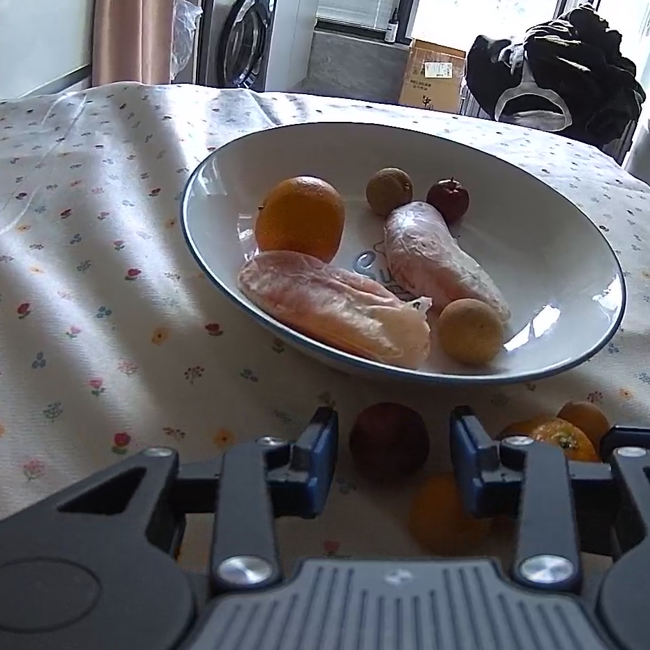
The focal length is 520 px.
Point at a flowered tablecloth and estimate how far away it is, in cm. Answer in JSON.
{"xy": [22, 279], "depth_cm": 18.4}
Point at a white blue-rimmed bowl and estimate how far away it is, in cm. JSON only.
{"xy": [548, 223], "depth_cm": 27.9}
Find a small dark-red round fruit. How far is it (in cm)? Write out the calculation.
Position in the image: (389, 438)
Opposite edges: (389, 402), (389, 485)
Apparent span = 485 - 402 = 83 px
Real span ≈ 2.7 cm
Depth = focal length · real span / apparent span = 520 · 2.7 / 83 = 16.9 cm
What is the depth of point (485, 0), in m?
2.407
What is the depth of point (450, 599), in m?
0.053
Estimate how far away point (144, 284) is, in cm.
20.3
